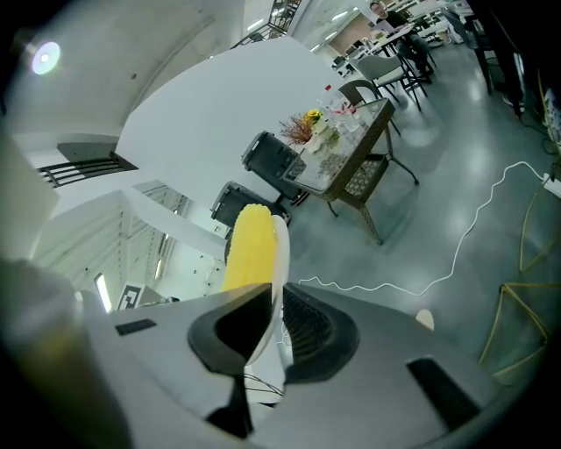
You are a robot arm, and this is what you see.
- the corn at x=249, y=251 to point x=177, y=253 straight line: 23.1 ft
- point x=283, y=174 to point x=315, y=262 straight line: 3.9 ft
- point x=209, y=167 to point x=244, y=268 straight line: 7.9 ft
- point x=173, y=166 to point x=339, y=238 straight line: 9.1 ft
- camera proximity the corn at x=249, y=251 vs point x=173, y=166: the corn at x=249, y=251
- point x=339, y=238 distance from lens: 3.6 ft
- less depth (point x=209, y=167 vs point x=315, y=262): point x=315, y=262
